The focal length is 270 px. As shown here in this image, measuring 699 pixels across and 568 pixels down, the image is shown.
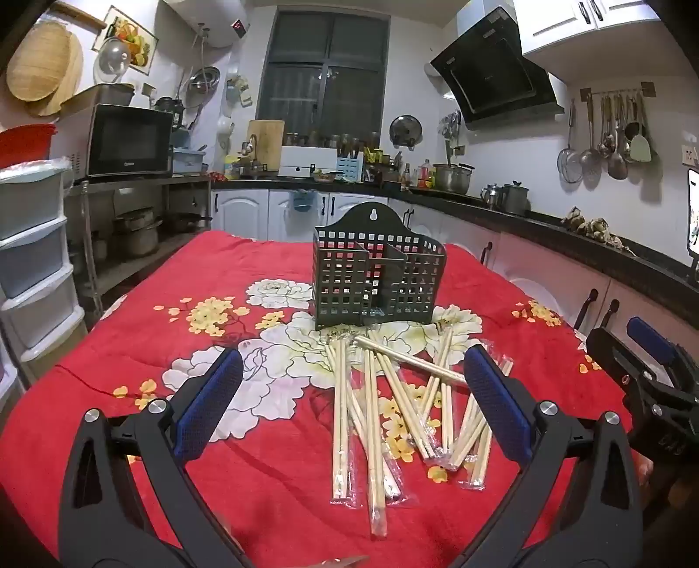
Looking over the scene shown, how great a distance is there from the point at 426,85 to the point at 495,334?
2550 mm

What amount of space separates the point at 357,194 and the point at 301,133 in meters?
0.975

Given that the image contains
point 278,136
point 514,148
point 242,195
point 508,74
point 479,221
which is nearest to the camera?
point 479,221

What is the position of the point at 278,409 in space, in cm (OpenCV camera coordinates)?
(-5.9, 11.0, 20.2)

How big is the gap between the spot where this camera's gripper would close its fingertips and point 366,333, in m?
0.212

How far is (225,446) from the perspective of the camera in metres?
0.155

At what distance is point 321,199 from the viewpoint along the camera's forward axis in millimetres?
1753

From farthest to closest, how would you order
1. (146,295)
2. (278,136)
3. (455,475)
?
(278,136) > (146,295) > (455,475)

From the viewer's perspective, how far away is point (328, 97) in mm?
2097

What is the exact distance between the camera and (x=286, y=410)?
0.202 m

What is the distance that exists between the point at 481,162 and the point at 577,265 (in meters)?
1.459

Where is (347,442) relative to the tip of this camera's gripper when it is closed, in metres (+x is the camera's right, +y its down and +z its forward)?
(-0.001, 0.089, 0.046)

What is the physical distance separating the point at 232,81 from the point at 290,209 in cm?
131.2

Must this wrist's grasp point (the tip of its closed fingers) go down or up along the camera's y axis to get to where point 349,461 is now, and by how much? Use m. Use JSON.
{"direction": "down", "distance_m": 0.097}

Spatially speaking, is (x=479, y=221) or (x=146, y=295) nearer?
(x=146, y=295)

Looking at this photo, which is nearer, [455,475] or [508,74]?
[455,475]

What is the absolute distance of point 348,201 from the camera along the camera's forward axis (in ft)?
5.838

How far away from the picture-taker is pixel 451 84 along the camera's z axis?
1405mm

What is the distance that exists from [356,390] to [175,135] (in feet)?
5.846

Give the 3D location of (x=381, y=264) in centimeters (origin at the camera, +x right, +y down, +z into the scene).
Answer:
(4.1, -1.7, 34.3)

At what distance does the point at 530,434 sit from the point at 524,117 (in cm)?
156.9

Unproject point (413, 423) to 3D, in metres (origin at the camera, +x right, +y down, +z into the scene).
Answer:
(0.055, 0.123, 0.200)

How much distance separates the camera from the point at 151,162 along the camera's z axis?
771 millimetres

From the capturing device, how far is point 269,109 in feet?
6.874

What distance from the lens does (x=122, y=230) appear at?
33.96 inches

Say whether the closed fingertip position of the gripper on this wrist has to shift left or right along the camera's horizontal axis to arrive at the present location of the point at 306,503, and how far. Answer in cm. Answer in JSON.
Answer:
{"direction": "left", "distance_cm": 2.7}
